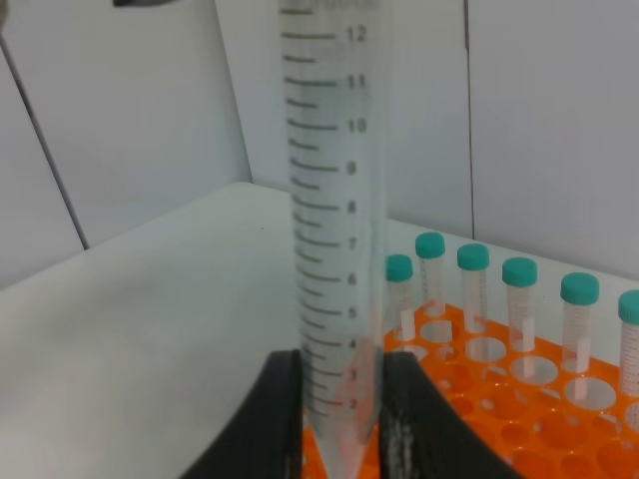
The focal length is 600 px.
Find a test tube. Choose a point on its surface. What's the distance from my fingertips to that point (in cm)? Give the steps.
Where the fingertips would meet: pixel (340, 397), depth ~ 12.0 cm
Test tube: pixel (397, 263), depth ~ 40.7 cm
Ahead = object depth - fingertip depth = 40.7 - 12.0 = 28.7 cm
Right of the fingertips ~ 5.0 cm
Down from the fingertips ~ -1.7 cm
Straight-line distance = sqrt(ahead**2 + right**2 + down**2) = sqrt(28.7**2 + 5.0**2 + (-1.7)**2) = 29.2 cm
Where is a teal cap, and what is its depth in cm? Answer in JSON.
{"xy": [580, 286], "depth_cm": 35.4}
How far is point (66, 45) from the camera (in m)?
0.695
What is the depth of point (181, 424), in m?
0.469
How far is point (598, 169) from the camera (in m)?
0.522
